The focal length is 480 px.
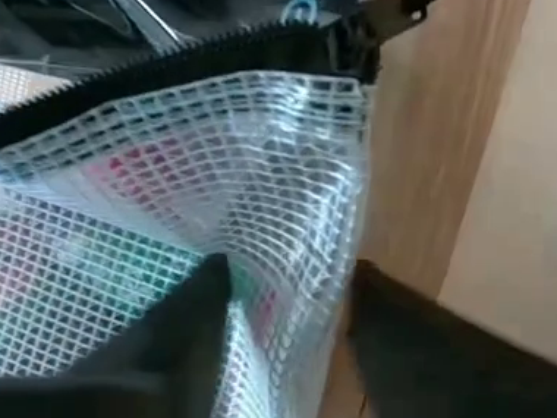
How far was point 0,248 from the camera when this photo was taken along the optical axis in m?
0.124

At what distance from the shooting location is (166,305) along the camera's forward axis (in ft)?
0.259

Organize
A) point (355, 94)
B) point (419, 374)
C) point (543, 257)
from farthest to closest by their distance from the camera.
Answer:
point (543, 257) → point (355, 94) → point (419, 374)

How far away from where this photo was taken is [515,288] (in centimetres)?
12.4

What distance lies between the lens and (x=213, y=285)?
90mm

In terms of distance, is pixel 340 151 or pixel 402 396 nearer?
pixel 402 396

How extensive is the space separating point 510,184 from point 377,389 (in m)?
0.070

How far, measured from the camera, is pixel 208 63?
8.9 cm

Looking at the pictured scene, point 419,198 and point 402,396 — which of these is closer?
point 402,396

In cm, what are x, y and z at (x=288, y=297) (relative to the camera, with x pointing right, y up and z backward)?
(0.2, -2.1, -11.6)

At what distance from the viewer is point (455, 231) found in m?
0.133

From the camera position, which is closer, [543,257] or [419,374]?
[419,374]

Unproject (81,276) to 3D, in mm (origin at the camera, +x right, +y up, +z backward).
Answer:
(-53, -18, -124)

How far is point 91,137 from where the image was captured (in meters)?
0.095

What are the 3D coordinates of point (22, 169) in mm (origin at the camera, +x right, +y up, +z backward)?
(-56, 9, -99)

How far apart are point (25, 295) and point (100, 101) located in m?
0.065

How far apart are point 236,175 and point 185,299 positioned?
35mm

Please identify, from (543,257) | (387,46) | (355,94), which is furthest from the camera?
(387,46)

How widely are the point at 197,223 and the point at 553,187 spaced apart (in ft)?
0.294

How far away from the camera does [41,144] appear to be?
95 mm

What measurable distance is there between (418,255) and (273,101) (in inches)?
2.62

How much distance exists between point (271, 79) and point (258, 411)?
8.7cm

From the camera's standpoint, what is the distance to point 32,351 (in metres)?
0.124
